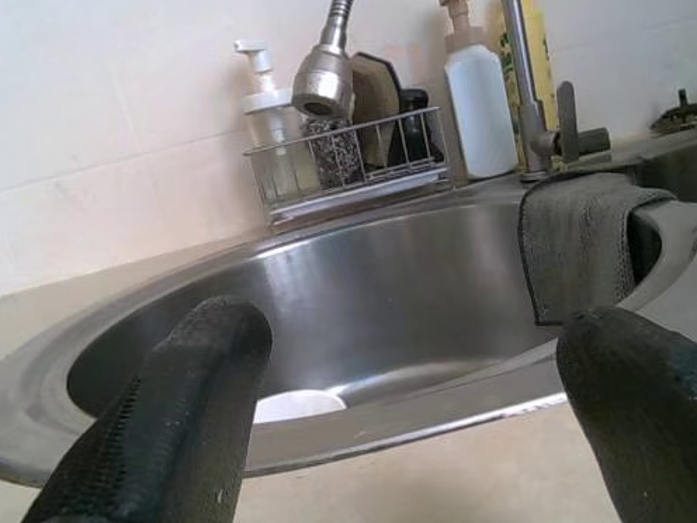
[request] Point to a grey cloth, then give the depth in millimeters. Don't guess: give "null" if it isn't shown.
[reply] (585, 241), 393 millimeters
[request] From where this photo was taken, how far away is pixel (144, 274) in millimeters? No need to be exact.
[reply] Roughly 553 millimeters.
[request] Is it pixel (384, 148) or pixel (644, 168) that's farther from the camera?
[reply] Pixel (384, 148).
